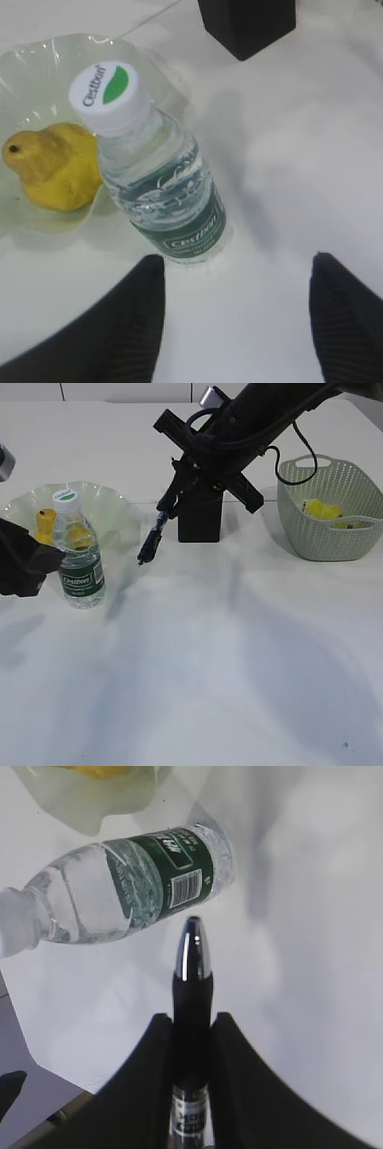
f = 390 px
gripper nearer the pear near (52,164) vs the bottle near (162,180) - The bottle
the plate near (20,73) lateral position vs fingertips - 8.3 inches to the left
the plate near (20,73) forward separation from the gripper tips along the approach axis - 11.9 inches
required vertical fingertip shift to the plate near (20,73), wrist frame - 1.2 inches up
